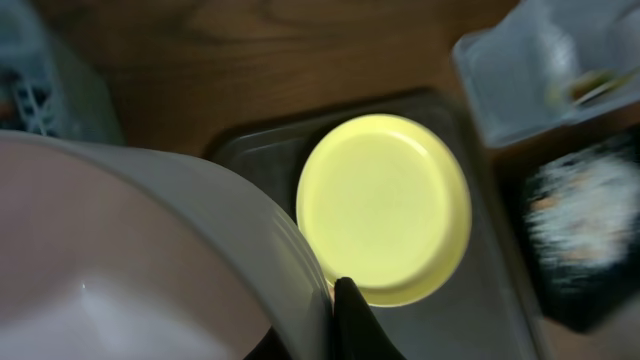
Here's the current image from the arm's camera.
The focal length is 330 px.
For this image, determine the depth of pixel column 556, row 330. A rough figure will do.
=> 387 millimeters
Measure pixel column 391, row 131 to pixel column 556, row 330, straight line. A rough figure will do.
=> 316 millimeters
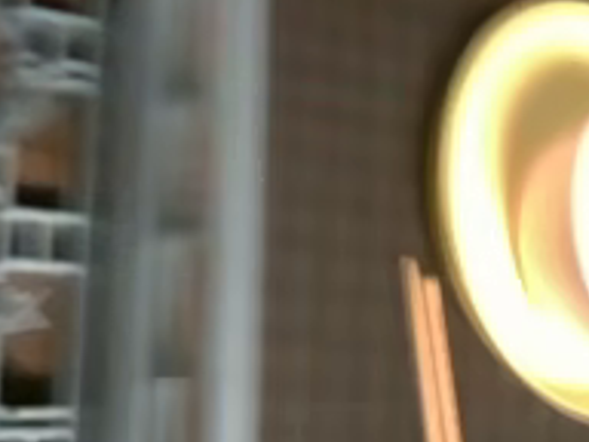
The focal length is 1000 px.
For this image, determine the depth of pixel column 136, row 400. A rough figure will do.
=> 283 millimeters
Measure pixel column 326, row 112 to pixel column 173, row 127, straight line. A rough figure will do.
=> 125 millimeters
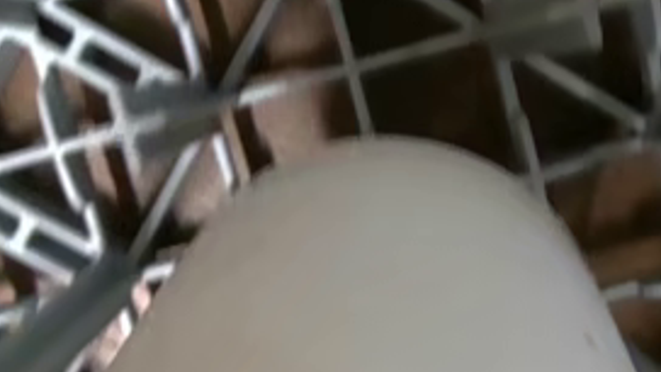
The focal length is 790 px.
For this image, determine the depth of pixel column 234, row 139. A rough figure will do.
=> 214 millimeters
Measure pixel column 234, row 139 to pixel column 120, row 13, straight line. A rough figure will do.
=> 43 millimeters
